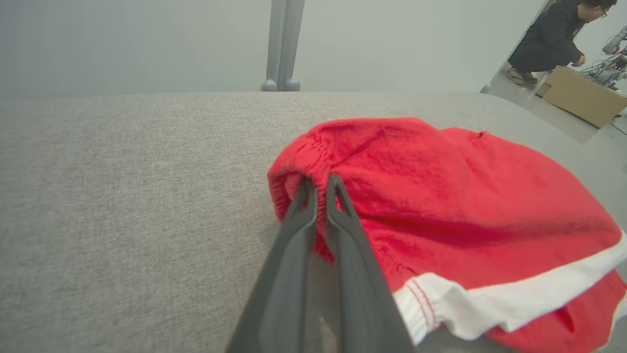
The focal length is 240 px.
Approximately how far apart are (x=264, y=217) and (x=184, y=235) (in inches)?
1.81

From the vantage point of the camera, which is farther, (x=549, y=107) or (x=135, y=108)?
(x=549, y=107)

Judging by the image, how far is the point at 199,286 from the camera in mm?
116

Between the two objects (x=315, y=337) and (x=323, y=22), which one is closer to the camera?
(x=315, y=337)

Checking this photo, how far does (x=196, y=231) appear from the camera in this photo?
0.136 m

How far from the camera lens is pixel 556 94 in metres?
1.988

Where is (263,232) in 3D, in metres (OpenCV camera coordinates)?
(-0.031, 0.040, 0.144)

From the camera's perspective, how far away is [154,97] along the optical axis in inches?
9.74

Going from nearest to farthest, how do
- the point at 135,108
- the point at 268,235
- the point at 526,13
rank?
the point at 268,235, the point at 135,108, the point at 526,13

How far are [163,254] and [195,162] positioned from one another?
0.237 ft

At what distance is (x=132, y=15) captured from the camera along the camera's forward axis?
1.295ft

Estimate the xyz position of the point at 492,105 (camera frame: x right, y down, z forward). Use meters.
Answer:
(0.332, -0.114, 0.440)

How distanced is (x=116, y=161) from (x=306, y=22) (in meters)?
0.517

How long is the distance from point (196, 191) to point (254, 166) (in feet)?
0.148

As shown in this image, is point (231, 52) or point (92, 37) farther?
point (231, 52)

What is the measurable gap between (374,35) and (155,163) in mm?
653

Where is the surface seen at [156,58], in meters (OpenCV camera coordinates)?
(-0.307, -0.210, 0.454)

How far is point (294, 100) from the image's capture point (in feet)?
0.966

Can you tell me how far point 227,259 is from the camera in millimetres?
128

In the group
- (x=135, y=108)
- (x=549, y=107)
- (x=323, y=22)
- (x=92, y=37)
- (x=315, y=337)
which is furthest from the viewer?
(x=549, y=107)

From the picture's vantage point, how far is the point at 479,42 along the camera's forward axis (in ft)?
2.782

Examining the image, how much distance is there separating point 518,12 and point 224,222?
1.196m

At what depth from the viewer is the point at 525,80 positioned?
2.229 m
